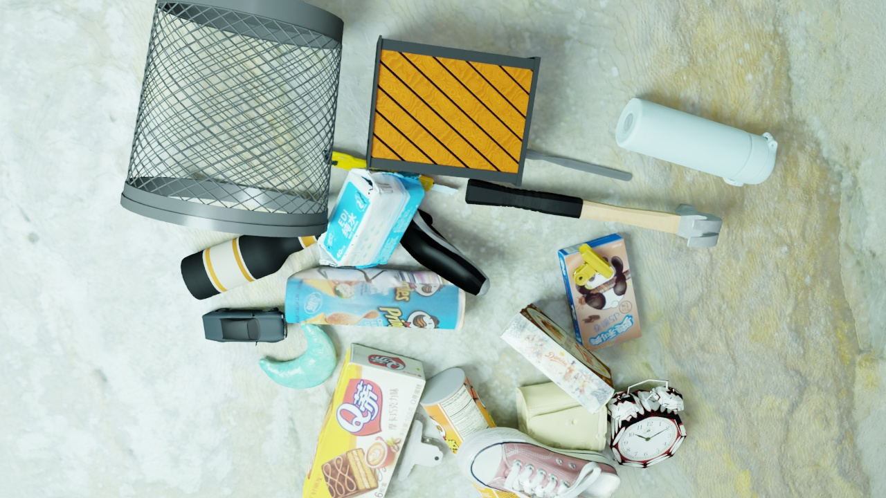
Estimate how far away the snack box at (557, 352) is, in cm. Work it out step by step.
Edge pixels: (513, 318), (610, 398)
Actual size across the view ≈ 16.2 cm
Apparent size = √((610 - 513)² + (398 - 318)²) = 126 px
Focal length ≈ 640 px
Depth = focal length · actual size / apparent size = 640 · 16.2 / 126 = 82.3 cm
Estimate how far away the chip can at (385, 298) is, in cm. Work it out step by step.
Edge pixels: (285, 293), (465, 300)
Actual size across the view ≈ 23.5 cm
Apparent size = √((465 - 285)² + (300 - 293)²) = 180 px
Depth = focal length · actual size / apparent size = 640 · 23.5 / 180 = 83.6 cm
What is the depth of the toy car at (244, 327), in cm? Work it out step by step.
Edge pixels: (203, 325), (286, 325)
Actual size across the view ≈ 10.9 cm
Apparent size = 286 - 203 = 83 px
Depth = focal length · actual size / apparent size = 640 · 10.9 / 83 = 84.0 cm
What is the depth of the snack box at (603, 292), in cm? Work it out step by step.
Edge pixels: (589, 241), (612, 345)
Actual size across the view ≈ 14.9 cm
Apparent size = √((612 - 589)² + (345 - 241)²) = 107 px
Depth = focal length · actual size / apparent size = 640 · 14.9 / 107 = 89.1 cm
